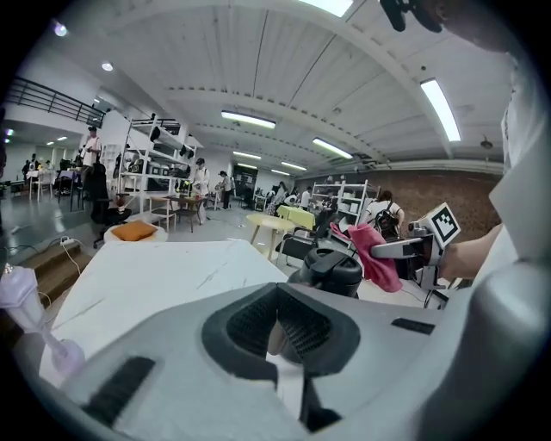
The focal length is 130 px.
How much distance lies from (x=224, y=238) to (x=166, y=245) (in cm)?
218.0

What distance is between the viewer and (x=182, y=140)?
3.110 meters

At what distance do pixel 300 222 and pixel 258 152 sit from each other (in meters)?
4.181

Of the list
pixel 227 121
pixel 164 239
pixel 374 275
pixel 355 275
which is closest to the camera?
pixel 355 275

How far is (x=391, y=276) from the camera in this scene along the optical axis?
0.188 metres

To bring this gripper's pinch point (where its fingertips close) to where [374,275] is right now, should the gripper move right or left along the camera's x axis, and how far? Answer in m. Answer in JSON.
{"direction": "right", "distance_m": 0.197}

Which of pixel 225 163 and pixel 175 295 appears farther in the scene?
pixel 225 163

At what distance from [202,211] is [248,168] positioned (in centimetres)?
353.9

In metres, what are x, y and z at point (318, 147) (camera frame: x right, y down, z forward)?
(1.491, -2.450, 4.031)

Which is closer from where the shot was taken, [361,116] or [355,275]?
[355,275]

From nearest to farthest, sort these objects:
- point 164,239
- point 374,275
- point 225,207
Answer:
1. point 374,275
2. point 164,239
3. point 225,207

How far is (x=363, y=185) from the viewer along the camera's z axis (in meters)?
3.214

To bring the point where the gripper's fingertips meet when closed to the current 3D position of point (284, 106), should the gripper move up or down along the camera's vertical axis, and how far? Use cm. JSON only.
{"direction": "up", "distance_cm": 245.0}

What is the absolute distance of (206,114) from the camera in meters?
2.849

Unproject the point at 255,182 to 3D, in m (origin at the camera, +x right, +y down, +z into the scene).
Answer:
(-0.930, -1.678, 5.784)

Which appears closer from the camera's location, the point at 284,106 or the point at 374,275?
the point at 374,275

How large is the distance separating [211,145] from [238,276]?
20.892 ft

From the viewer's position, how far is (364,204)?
3.224 m

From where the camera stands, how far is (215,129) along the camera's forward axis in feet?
12.294

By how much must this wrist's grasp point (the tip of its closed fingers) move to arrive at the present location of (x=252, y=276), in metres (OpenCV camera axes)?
(-0.091, 0.157, 0.333)

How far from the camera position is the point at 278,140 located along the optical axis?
4.150 meters

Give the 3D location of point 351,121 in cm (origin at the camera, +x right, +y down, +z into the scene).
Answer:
(162.7, -207.7, 216.4)

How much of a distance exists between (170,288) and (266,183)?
587.5 cm

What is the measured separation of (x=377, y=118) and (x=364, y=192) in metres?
1.942

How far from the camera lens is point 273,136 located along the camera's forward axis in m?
3.909

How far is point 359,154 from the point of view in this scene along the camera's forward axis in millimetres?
3470

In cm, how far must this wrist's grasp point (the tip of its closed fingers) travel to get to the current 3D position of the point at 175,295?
35.6
